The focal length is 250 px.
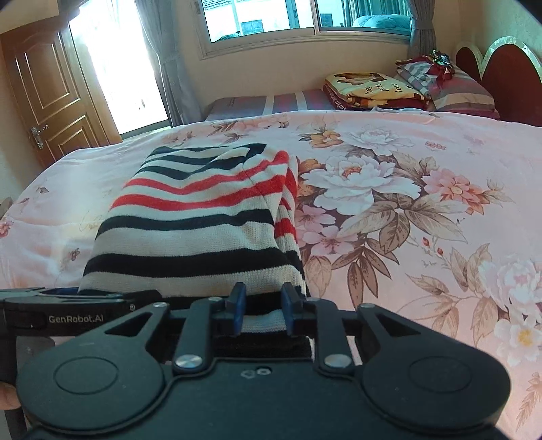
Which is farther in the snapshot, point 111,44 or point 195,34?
point 111,44

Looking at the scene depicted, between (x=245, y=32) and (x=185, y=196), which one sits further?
(x=245, y=32)

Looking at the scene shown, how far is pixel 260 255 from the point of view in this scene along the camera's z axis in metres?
0.19

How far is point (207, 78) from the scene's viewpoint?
158.4cm

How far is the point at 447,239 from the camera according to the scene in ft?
0.66

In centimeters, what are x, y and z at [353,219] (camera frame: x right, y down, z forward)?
(8.8, -1.2, 24.7)

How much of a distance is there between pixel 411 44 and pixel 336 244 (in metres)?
1.96

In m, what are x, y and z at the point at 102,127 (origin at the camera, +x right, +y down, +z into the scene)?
(-1.527, -0.956, 1.842)

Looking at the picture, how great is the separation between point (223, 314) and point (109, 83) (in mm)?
3667

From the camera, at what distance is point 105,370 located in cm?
4.6

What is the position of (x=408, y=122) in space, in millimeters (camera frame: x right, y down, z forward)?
(264, -202, 386)

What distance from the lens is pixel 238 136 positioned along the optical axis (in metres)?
0.42

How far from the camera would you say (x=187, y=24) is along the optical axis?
130.2cm

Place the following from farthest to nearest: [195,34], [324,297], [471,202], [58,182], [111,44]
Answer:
[111,44], [195,34], [58,182], [471,202], [324,297]

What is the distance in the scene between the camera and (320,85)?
1.56m

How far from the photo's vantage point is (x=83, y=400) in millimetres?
35

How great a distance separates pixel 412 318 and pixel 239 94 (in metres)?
1.87

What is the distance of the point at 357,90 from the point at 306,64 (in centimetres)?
59.8

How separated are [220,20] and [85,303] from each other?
2.14 metres

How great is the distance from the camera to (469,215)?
21.3 centimetres

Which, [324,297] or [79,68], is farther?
[79,68]

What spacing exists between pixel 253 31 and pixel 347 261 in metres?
2.05

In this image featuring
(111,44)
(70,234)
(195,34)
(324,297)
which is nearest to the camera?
(324,297)
